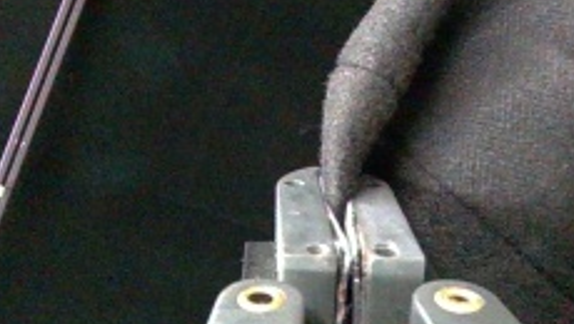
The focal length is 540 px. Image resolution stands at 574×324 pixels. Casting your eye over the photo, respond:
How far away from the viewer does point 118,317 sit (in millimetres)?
1175

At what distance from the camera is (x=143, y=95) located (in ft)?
3.637

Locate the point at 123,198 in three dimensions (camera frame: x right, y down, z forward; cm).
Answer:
(-34.2, 7.6, 113.1)

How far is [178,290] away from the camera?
1210 mm

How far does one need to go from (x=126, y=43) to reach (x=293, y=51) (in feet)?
1.166

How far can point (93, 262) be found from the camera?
3.717 ft

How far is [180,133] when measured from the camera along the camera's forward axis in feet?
3.767

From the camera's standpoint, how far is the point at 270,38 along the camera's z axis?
118.2cm

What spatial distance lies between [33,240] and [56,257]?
58 mm

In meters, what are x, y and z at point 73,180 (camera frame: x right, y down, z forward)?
(-0.430, 0.038, 1.088)

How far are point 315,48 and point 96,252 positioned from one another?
0.650 meters

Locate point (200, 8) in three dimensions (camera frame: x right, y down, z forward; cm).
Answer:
(-17.7, -31.4, 112.0)

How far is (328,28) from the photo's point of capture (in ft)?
4.008

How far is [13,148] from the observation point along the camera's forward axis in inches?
39.87

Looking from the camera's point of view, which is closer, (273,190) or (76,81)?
(76,81)

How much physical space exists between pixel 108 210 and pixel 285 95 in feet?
1.489

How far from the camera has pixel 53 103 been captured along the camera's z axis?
1.050 metres

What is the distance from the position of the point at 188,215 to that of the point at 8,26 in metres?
0.509

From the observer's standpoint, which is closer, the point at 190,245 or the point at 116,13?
the point at 116,13

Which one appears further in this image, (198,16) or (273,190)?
(273,190)

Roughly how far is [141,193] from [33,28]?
1.241 ft
